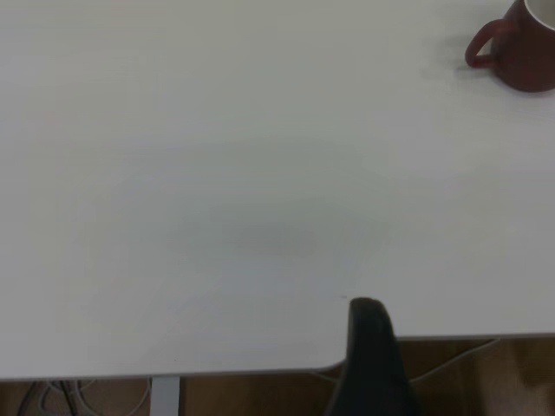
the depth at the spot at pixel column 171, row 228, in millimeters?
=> It's 507 millimeters away.
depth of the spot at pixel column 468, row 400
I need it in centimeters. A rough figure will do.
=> 121 centimeters.
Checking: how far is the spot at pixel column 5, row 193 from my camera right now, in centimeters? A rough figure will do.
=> Estimated at 52 centimeters.
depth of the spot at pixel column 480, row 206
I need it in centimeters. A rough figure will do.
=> It's roughly 52 centimeters from the lens.
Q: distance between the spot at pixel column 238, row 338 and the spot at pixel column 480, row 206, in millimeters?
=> About 266 millimeters, straight-line.
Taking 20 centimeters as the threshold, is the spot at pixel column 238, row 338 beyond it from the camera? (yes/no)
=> yes
